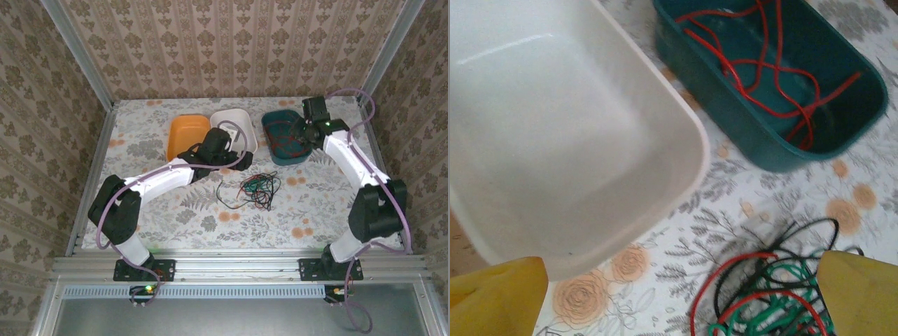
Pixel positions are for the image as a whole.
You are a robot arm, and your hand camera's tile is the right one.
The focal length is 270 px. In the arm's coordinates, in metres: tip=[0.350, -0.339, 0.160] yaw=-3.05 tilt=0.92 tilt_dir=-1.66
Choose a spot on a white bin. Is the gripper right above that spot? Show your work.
White bin: at (555, 126)
Going straight down, the gripper lands at: (641, 286)
Error right in the picture ≈ -0.086 m
Error up in the picture ≈ 0.134 m
Picture right, in the arm's axes = (cos(yaw), sin(yaw)) = (cos(-3.05), sin(-3.05)) = (-0.996, -0.091)
Picture up, in the arm's axes = (-sin(yaw), cos(yaw)) = (0.091, -0.996)
Move = error right × picture right + error up × picture up = -0.086 × (-0.996, -0.091) + 0.134 × (0.091, -0.996) = (0.098, -0.126) m
Target = tip + move = (0.350, -0.339) + (0.098, -0.126) = (0.448, -0.465) m
Length of the move = √(0.098² + (-0.126)²) = 0.160 m
Lined up (within 0.02 m)? 0.160 ≥ 0.02, so no
